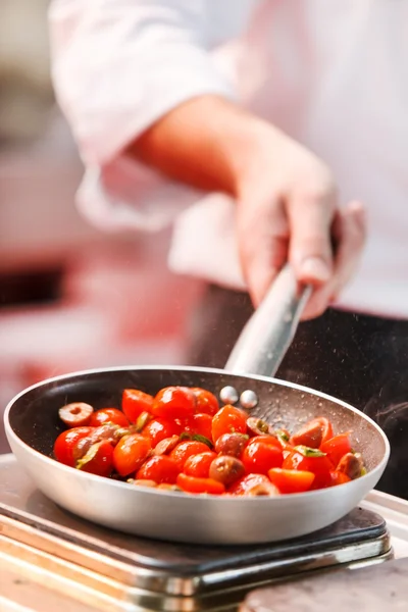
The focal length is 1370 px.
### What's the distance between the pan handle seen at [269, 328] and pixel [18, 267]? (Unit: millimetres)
416

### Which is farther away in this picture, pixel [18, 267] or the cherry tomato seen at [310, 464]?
pixel [18, 267]

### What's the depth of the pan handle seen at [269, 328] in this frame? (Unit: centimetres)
93

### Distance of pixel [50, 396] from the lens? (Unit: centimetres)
89

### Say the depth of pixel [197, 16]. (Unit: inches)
42

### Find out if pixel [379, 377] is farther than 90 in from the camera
no

